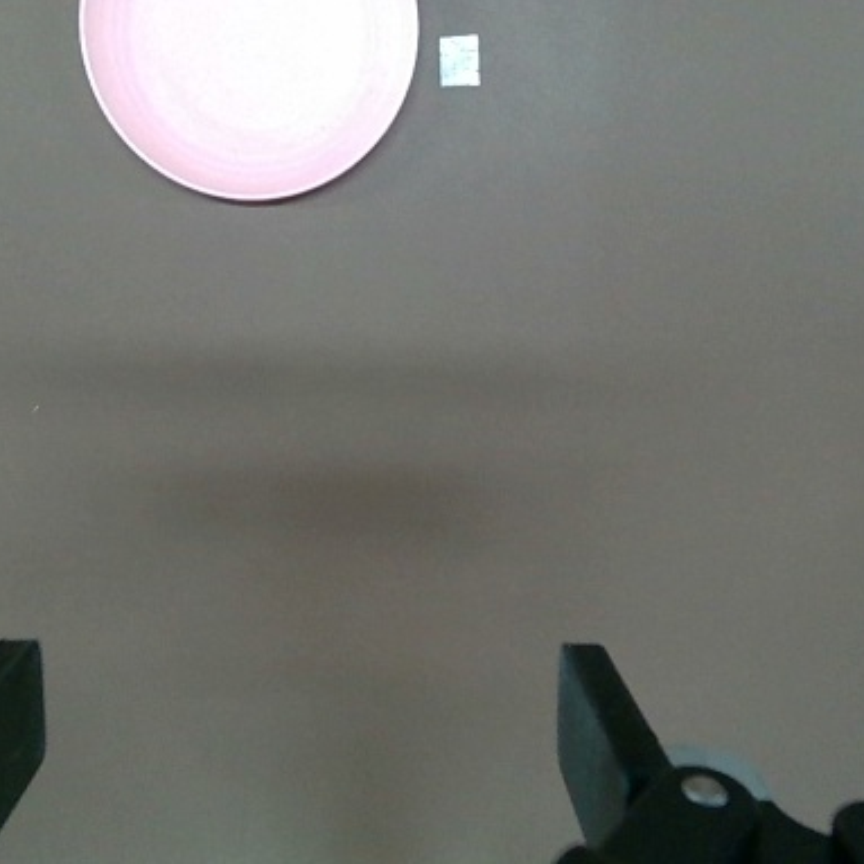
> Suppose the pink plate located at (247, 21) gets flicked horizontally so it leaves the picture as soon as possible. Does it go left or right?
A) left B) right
A) left
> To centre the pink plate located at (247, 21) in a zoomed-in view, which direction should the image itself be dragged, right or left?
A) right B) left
A) right
